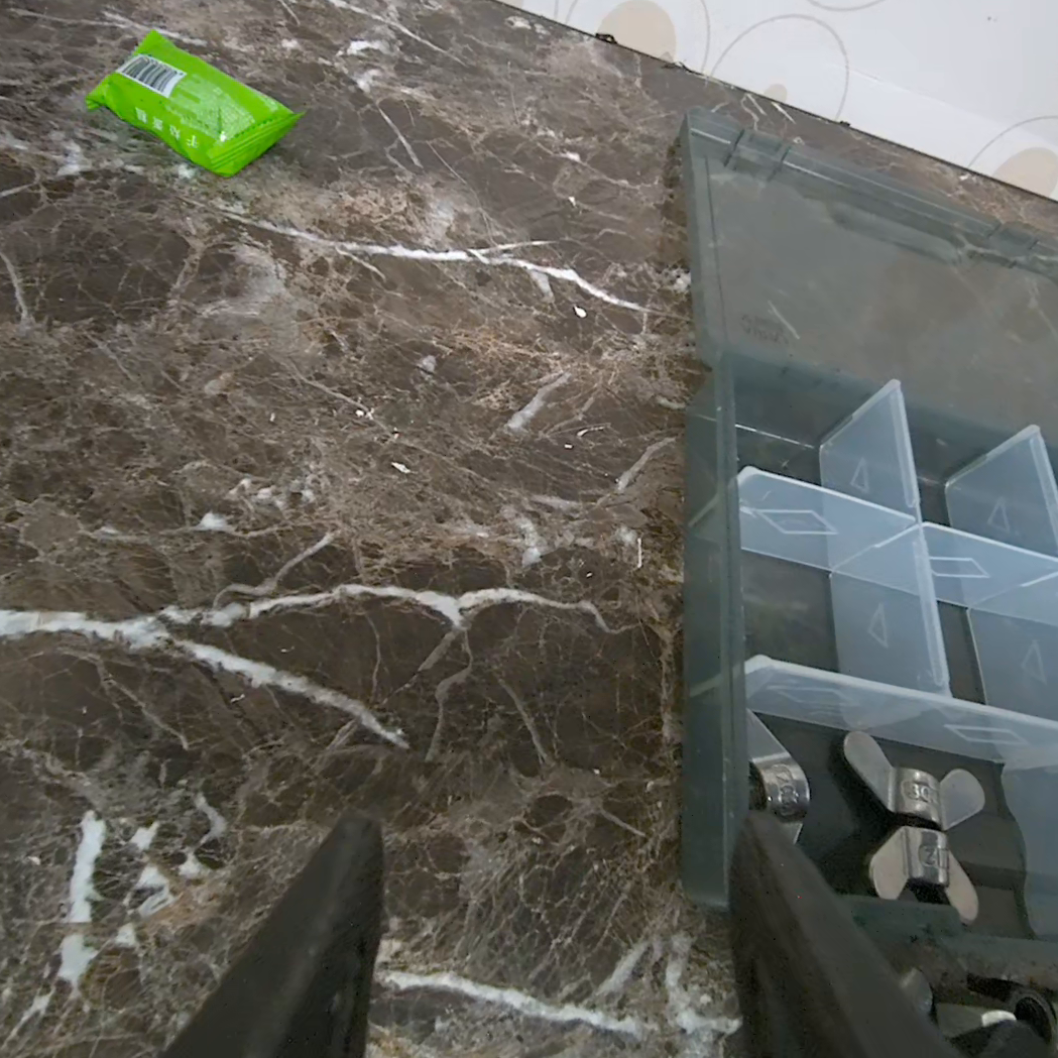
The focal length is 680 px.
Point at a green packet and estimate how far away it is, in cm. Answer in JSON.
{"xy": [192, 101], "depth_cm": 29.7}
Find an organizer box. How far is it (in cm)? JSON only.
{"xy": [704, 600], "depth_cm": 24.9}
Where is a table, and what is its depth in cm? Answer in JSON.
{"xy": [13, 494], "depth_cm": 22.9}
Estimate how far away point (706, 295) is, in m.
0.331
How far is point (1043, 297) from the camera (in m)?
0.456
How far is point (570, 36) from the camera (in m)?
0.439
